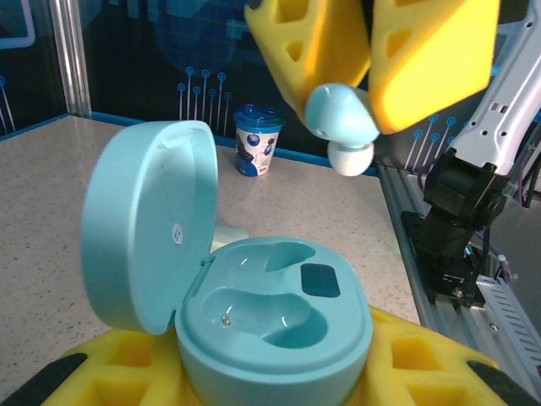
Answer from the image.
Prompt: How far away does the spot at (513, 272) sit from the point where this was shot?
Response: Somewhere near 18.7 inches.

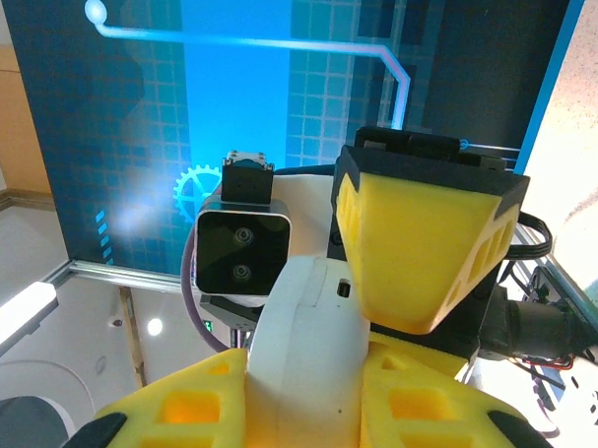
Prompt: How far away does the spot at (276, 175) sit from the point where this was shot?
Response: Somewhere near 7.0 inches.

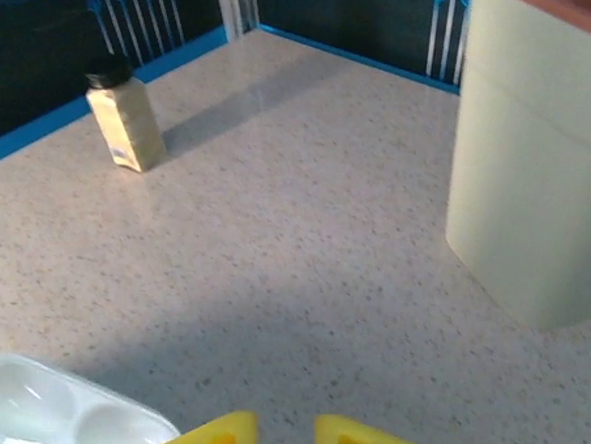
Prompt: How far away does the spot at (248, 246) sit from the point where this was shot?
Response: Somewhere near 16.8 inches.

